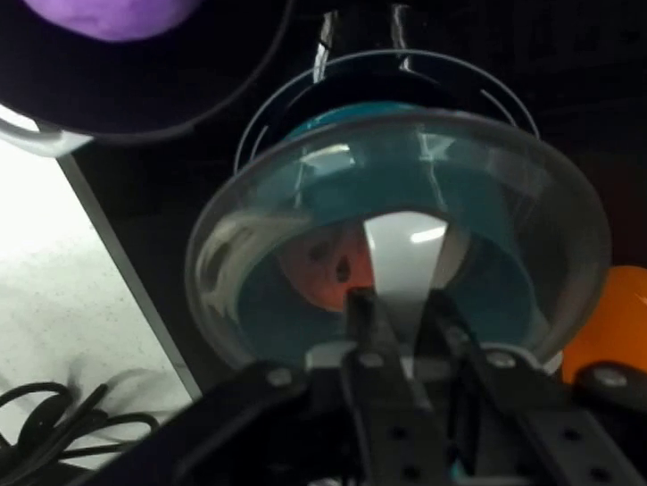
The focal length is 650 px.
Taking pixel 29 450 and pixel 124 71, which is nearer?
pixel 124 71

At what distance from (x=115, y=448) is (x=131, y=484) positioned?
1.422 ft

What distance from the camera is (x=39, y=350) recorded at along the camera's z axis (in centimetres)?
41.8

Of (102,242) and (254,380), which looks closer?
(254,380)

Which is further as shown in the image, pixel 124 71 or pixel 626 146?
pixel 626 146

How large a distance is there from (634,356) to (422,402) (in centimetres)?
22.0

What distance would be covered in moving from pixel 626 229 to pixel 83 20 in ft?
0.86

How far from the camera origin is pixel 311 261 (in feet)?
0.62

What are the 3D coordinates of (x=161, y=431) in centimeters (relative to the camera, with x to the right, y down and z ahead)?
(-2.6, 3.0, 10.4)

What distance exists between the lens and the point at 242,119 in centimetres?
28.8

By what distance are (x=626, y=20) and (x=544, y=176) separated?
12.4 cm

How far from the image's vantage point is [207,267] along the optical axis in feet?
0.62

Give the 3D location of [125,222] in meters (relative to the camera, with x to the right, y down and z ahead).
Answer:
(-0.103, -0.011, 0.332)

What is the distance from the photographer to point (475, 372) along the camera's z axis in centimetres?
12.7

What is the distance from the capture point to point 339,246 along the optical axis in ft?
0.60

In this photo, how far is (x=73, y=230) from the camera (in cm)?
34.2

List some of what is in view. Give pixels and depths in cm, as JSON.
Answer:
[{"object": "lid", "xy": [343, 195], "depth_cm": 16.4}]

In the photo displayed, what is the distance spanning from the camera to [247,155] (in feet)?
0.99
